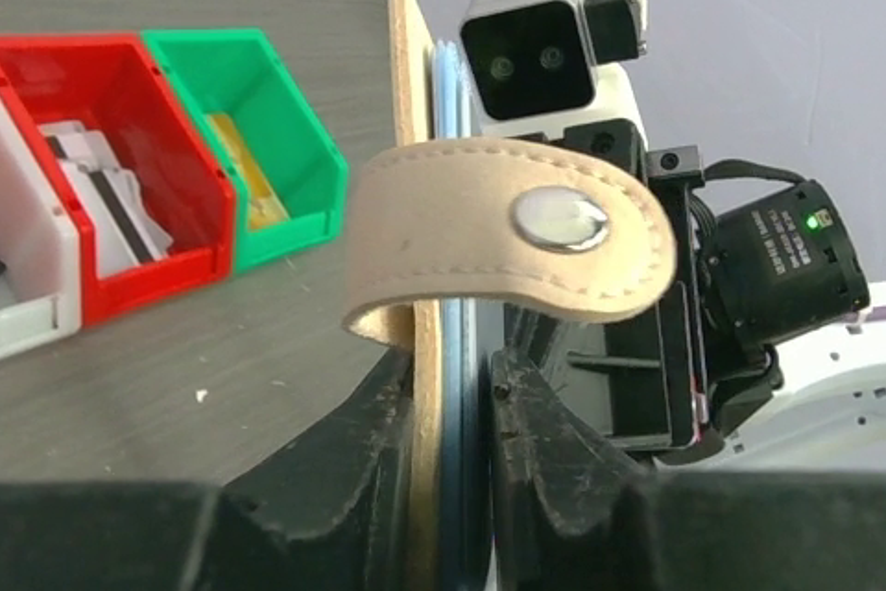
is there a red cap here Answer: No.
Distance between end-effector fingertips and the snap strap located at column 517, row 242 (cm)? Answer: 4.2
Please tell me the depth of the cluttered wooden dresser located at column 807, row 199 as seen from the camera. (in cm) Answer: No cluttered wooden dresser in this image.
